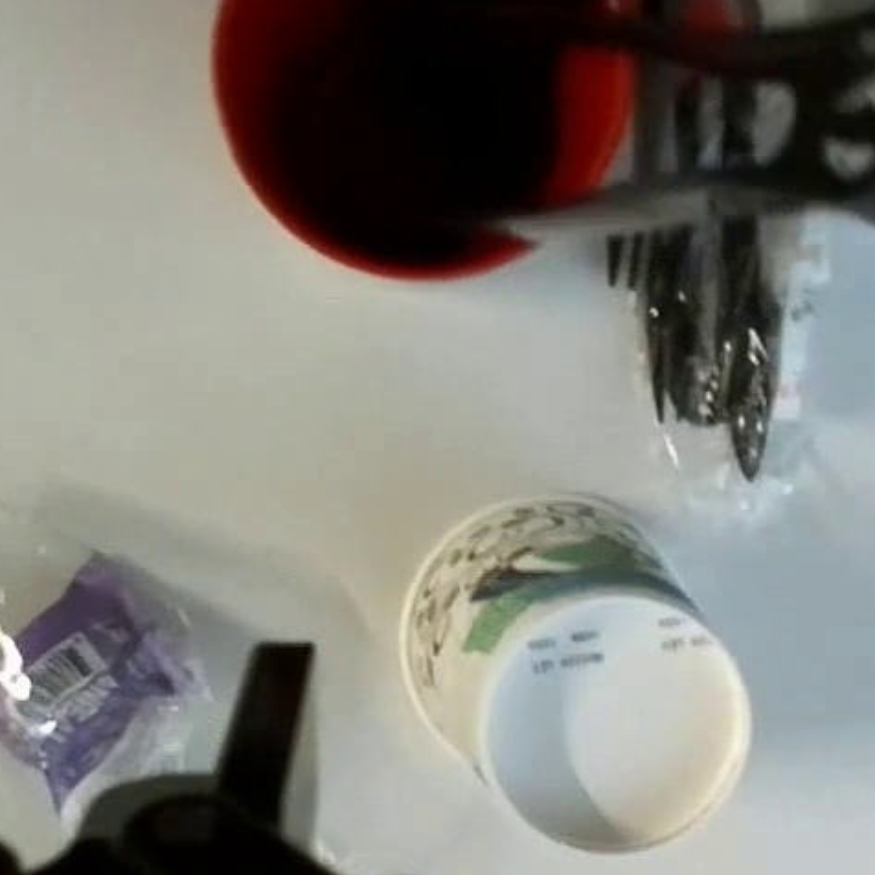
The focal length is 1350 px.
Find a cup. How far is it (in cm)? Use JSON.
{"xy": [401, 118], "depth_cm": 33.5}
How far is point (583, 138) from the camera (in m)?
0.315
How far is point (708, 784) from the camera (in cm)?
30.6
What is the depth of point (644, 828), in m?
0.305
